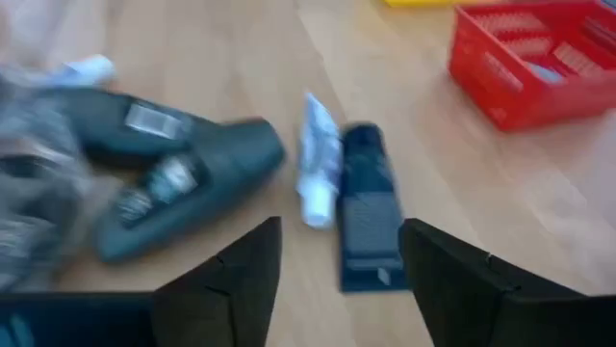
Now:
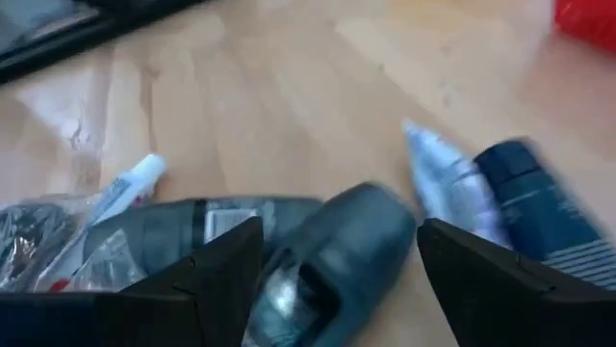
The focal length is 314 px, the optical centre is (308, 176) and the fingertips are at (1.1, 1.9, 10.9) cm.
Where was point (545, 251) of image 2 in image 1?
[358, 191]
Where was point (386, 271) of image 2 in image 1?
[253, 178]
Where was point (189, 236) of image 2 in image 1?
[118, 119]
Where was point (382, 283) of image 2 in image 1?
[246, 186]
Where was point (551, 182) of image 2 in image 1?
[379, 154]
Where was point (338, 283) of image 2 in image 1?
[216, 173]
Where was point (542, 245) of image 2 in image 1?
[358, 188]
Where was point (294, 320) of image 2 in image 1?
[177, 185]
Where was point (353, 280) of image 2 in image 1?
[230, 176]
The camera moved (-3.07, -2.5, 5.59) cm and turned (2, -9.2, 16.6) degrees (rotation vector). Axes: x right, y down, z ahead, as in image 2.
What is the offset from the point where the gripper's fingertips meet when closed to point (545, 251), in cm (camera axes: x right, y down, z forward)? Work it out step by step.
In image 1: (358, 191)
Lens distortion: small
Without the rotation = (358, 191) rotated by (-2, 9.2, -16.6) degrees = (415, 180)
Parallax in x = 415 - 545 = -130 px
Pixels from centre = 415 - 308 = 107 px
Depth = (focal length × move right - pixels from centre × move ahead) / parallax = (314 × (-3.07) - 107 × 5.59) / (-130) = (-963.98 - 598.13) / (-130) = -1562.11 / (-130) = 12.0 cm
Right of the camera = (x - centre x) × depth / focal length = (545 - 308) × 12.0 / 314 = 9.1 cm
Down from the camera = (y - centre y) × depth / focal length = (251 - 176) × 12.0 / 314 = 2.9 cm
From the fingertips = (right, down, depth) - fingertips = (9.1, 2.9, 12.0) - (1.1, 1.9, 10.9) = (8.0, 1.0, 1.1) cm
Between the fingers? no
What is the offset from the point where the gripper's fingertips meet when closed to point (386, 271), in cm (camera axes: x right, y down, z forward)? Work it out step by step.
In image 1: (253, 178)
Lens distortion: small
Without the rotation = (253, 178) rotated by (-2, 9.2, -16.6) degrees = (308, 197)
Parallax in x = 308 - 386 = -78 px
Pixels from centre = 308 - 308 = 0 px
Depth = (focal length × move right - pixels from centre × move ahead) / parallax = (314 × (-3.07) - 0 × 5.59) / (-78) = (-963.98 - 0) / (-78) = -963.98 / (-78) = 12.4 cm
Right of the camera = (x - centre x) × depth / focal length = (386 - 308) × 12.4 / 314 = 3.1 cm
Down from the camera = (y - centre y) × depth / focal length = (271 - 176) × 12.4 / 314 = 3.8 cm
From the fingertips = (right, down, depth) - fingertips = (3.1, 3.8, 12.4) - (1.1, 1.9, 10.9) = (2.0, 1.9, 1.5) cm
Between the fingers? no
